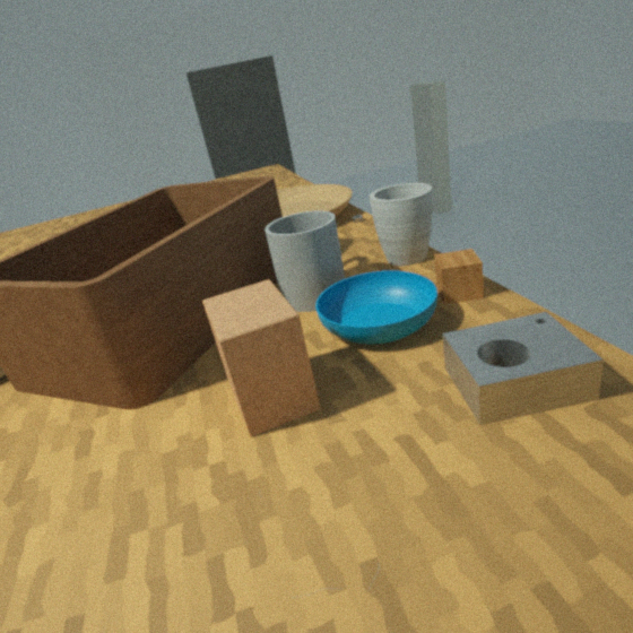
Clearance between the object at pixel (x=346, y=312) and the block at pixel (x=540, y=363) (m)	0.036
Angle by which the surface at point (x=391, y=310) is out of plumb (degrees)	90
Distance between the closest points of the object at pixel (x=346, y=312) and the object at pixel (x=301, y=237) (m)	0.013
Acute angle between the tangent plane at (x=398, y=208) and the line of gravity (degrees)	2
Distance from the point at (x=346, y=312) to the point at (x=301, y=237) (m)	0.079
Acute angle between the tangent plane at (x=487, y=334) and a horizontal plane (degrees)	0
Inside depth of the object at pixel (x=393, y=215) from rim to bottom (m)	0.072
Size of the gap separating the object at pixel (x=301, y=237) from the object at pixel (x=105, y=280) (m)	0.027
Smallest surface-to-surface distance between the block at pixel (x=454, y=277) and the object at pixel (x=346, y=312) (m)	0.012
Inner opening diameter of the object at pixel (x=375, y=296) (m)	0.099
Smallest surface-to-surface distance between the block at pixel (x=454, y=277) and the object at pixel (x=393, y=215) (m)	0.057
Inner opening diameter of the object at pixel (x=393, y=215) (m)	0.054
